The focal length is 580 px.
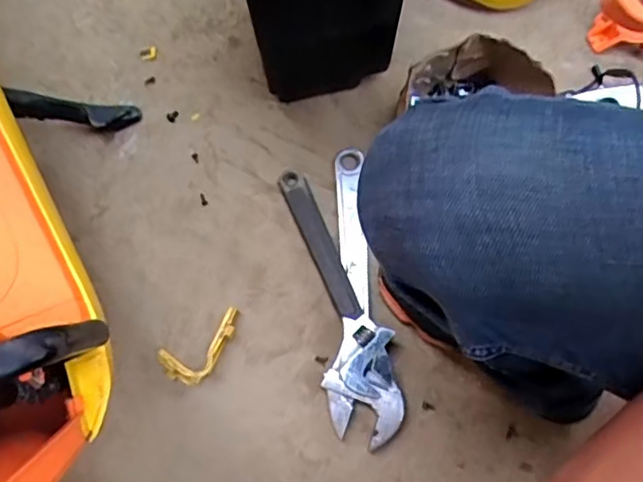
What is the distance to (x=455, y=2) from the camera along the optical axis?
2.672 ft

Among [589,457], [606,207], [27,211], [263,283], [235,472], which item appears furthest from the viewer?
[263,283]

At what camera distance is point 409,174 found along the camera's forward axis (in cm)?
25.8

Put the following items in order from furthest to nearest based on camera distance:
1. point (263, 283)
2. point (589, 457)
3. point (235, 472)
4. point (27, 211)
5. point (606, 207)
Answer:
point (263, 283), point (235, 472), point (27, 211), point (589, 457), point (606, 207)

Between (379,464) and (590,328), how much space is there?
1.438ft

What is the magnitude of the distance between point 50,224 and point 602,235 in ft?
1.489

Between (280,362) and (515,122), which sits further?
(280,362)

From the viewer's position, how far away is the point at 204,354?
26.73 inches

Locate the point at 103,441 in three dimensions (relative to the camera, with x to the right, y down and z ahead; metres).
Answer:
(-0.248, 0.228, 0.657)

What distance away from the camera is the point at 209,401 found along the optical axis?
67.0cm

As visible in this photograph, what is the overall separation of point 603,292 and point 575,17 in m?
0.699

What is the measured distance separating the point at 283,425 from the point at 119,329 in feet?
0.745

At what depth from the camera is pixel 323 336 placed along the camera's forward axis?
69.2 centimetres

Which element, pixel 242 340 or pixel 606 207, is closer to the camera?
pixel 606 207

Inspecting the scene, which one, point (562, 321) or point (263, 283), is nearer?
point (562, 321)

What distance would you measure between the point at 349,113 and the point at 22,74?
1.517 ft

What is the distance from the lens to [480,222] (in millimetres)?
240

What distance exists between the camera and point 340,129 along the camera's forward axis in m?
0.778

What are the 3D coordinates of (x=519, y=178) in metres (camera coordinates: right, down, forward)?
(0.082, -0.026, 0.239)

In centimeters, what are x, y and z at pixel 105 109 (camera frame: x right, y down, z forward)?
(-28.6, -17.5, 76.6)

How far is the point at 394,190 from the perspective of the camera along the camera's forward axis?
26.4 centimetres

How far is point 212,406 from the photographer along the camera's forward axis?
0.669 m
